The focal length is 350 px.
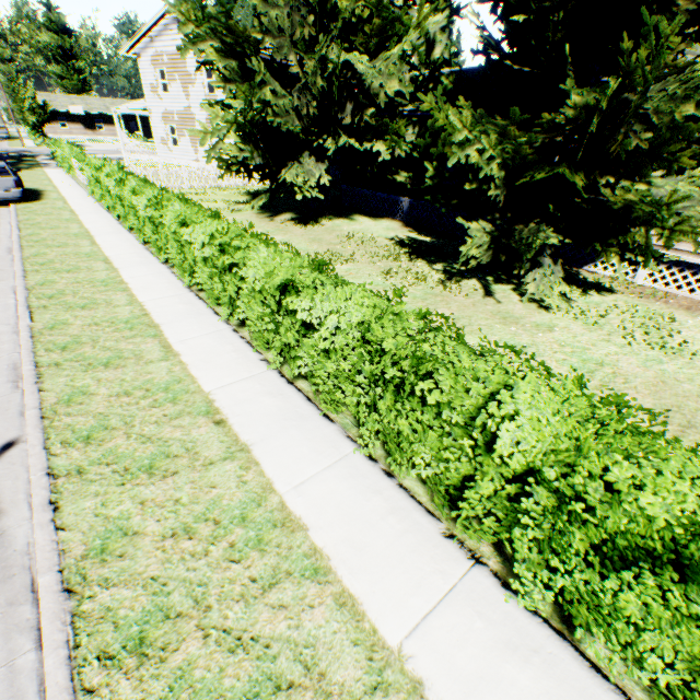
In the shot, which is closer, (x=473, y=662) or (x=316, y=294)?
(x=473, y=662)

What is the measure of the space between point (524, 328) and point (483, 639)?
21.3 feet

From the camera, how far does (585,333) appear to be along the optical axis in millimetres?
7914

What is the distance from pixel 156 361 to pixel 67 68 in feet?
288

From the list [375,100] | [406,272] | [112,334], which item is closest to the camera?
[112,334]

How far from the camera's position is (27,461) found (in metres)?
4.25

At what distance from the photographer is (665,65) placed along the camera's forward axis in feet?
22.7

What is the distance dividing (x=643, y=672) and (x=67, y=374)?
739cm

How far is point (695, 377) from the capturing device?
6551 mm

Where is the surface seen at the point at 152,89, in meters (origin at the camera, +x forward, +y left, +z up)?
(27.17, 15.33, 20.25)

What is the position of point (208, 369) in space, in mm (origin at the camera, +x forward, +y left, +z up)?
(5848, 2366, -320)

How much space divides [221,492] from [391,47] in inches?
566

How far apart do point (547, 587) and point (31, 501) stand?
5.33 metres

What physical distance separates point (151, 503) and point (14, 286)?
8411mm

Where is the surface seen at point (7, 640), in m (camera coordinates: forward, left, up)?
(2.79, 2.73, -2.31)

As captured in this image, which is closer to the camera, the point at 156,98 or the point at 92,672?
the point at 92,672

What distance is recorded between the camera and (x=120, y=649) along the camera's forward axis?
268cm

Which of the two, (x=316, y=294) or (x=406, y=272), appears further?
(x=406, y=272)

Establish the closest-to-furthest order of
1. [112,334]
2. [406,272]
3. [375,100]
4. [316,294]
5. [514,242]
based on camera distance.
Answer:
[316,294] → [112,334] → [514,242] → [406,272] → [375,100]

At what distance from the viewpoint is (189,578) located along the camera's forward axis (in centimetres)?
313

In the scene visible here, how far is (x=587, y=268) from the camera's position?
12.0 metres

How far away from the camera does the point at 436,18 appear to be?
12.5 metres

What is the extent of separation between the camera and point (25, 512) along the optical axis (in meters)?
3.70
